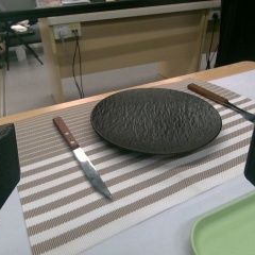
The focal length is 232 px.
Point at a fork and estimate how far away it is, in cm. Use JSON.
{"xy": [226, 102], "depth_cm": 43.8}
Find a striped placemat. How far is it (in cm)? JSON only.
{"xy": [137, 186], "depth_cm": 28.1}
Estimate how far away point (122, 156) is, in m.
0.33
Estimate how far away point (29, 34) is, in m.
3.03
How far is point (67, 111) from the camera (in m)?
0.46
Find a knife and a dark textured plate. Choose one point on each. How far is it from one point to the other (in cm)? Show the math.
Knife: pixel (81, 157), depth ≈ 32.4 cm
Dark textured plate: pixel (155, 120), depth ≈ 39.2 cm
Difference in the image plane ≈ 13.0 cm
Depth difference = 39.2 − 32.4 = 6.8 cm
Total distance = √(difference in the image plane² + depth difference²) = √(13.0² + 6.8²) = 14.7 cm
